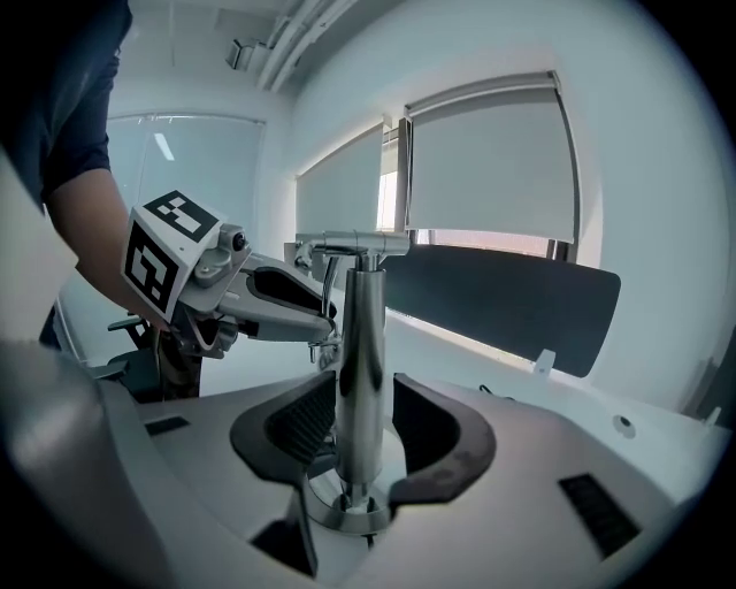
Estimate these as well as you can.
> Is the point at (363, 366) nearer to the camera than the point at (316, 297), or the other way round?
the point at (363, 366)
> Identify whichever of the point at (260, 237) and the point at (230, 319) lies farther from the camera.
the point at (260, 237)
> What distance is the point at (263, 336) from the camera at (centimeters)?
13.0cm
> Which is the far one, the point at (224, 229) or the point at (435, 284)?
the point at (435, 284)
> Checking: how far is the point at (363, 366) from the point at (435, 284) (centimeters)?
45.3cm
